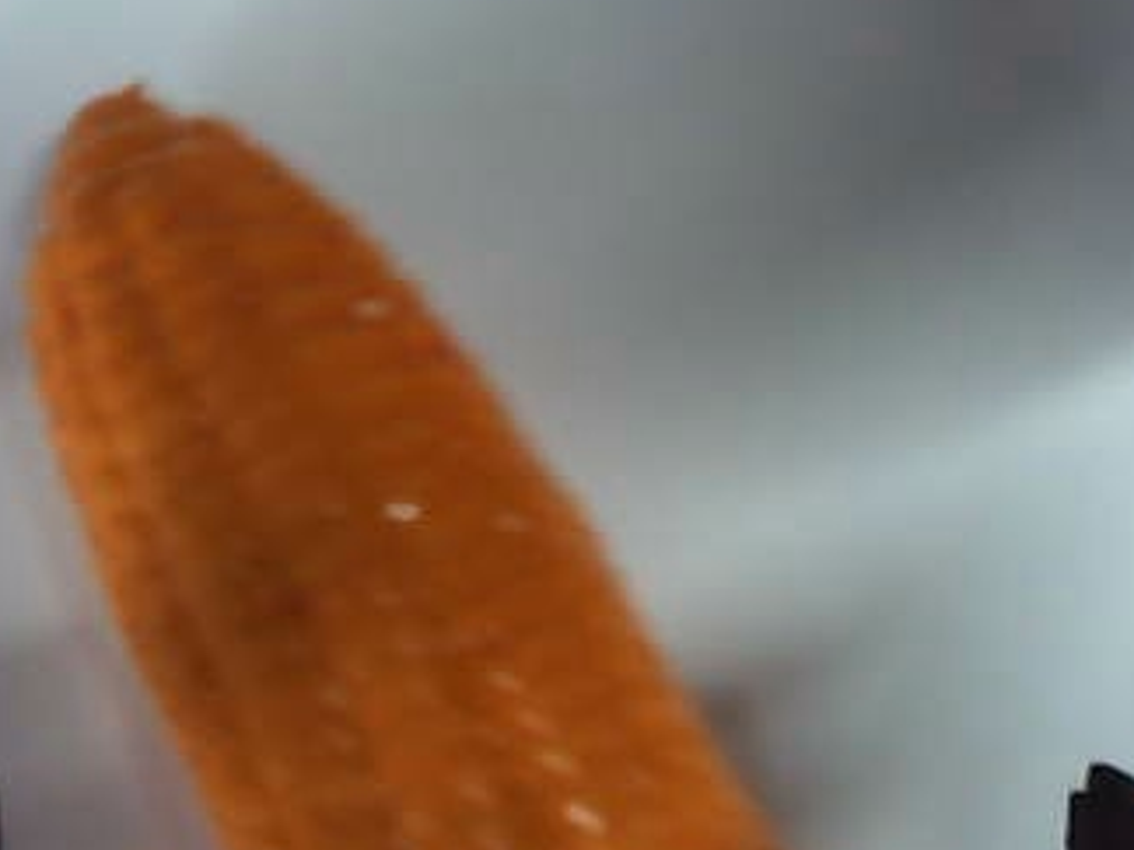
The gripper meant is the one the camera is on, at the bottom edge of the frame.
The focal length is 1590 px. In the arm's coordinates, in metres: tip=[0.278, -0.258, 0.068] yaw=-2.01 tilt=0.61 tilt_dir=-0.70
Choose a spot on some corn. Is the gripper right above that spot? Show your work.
Corn: at (446, 788)
Going straight down, the gripper lands at: (540, 826)
Gap right in the image ≈ -0.009 m
Gap up in the image ≈ 0.002 m
Image right, in the arm's axes = (cos(yaw), sin(yaw)) = (cos(-2.01), sin(-2.01)) = (-0.425, -0.905)
Image up, in the arm's axes = (-sin(yaw), cos(yaw)) = (0.905, -0.425)
Move = gap right × image right + gap up × image up = -0.009 × (-0.425, -0.905) + 0.002 × (0.905, -0.425) = (0.006, 0.007) m
Goal = tip + move = (0.278, -0.258) + (0.006, 0.007) = (0.284, -0.251) m
Length of the move = √(0.006² + 0.007²) = 0.009 m
Lined up (within 0.02 m)? 0.009 < 0.02, so yes
